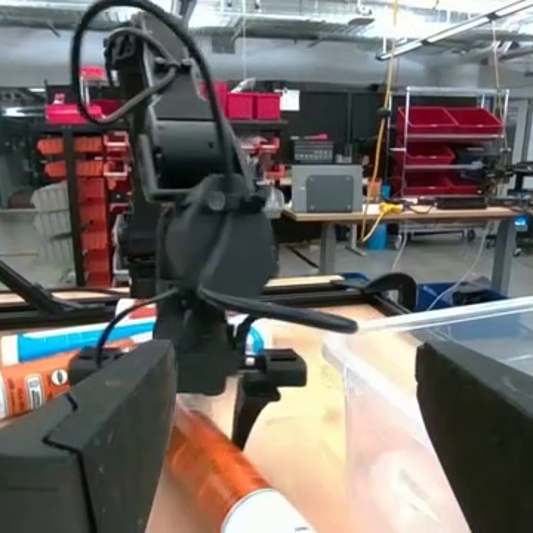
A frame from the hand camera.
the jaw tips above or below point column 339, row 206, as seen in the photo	below
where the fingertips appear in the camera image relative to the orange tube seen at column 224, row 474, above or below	above
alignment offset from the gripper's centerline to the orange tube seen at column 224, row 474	2.8 centimetres to the left, then 17.7 centimetres down
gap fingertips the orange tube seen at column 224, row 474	23.3 centimetres
